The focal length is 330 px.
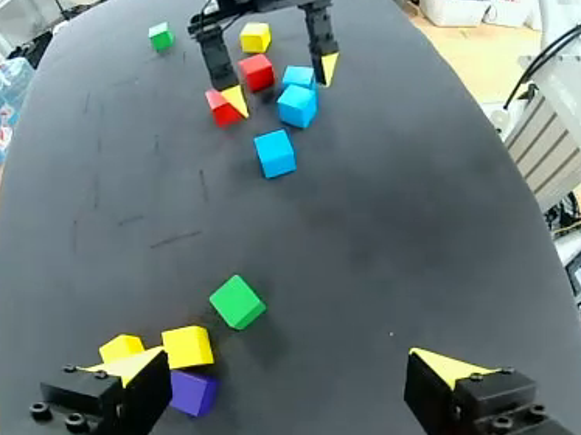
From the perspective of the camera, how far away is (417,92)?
0.349 meters

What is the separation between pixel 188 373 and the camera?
24.2cm

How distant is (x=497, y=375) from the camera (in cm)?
7.1

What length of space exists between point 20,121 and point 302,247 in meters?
0.554

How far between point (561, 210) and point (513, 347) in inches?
41.12

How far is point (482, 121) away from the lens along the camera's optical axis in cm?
32.6

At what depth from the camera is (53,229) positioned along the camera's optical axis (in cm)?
32.1

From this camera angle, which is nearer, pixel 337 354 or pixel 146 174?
pixel 337 354

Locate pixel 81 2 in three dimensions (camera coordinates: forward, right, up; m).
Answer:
(1.503, -1.384, 1.470)

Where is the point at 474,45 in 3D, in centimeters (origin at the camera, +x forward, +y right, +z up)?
(149.2, 106.4, 101.1)

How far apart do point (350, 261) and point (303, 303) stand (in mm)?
54

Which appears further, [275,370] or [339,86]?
[339,86]

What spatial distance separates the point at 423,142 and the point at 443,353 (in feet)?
0.692

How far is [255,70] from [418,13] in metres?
1.901

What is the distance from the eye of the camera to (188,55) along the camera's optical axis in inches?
16.38

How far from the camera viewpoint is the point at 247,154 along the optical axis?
0.331 meters

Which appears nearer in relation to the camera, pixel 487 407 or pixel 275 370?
pixel 487 407

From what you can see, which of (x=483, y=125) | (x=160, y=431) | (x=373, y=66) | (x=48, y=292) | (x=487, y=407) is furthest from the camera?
(x=373, y=66)

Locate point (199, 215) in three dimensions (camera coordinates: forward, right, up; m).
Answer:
(0.308, -0.088, 0.003)

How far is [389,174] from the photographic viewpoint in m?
0.307

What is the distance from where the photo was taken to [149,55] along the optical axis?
431 millimetres

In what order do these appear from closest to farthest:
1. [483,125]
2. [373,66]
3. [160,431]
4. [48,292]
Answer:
1. [160,431]
2. [48,292]
3. [483,125]
4. [373,66]

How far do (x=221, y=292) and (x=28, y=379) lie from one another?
0.271 meters
